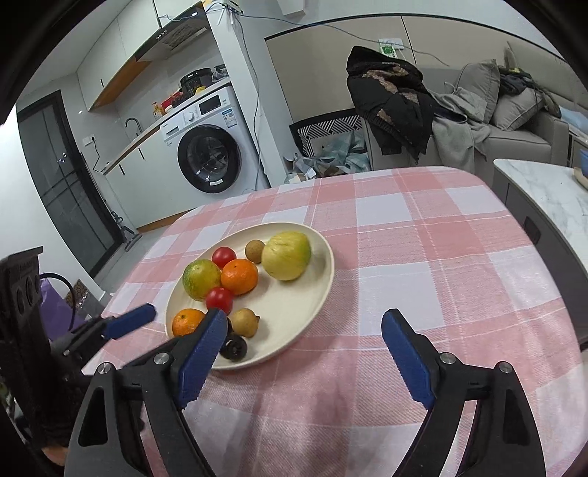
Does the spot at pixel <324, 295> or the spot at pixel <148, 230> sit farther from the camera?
Looks like the spot at pixel <148, 230>.
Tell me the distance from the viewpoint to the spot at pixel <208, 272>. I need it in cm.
That's 22.1 centimeters.
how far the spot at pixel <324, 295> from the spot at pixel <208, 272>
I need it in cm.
Around 12.6 centimeters, point to point.
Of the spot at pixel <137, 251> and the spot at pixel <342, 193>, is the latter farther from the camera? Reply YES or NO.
NO
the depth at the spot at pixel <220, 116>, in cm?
106.4 centimeters, roughly.
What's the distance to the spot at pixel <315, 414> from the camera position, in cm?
The depth is 13.0 centimeters.
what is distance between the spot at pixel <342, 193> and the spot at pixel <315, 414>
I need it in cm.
Around 32.1 centimeters, point to point.
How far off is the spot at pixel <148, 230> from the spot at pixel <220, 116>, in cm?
My estimate is 162.7 centimeters.
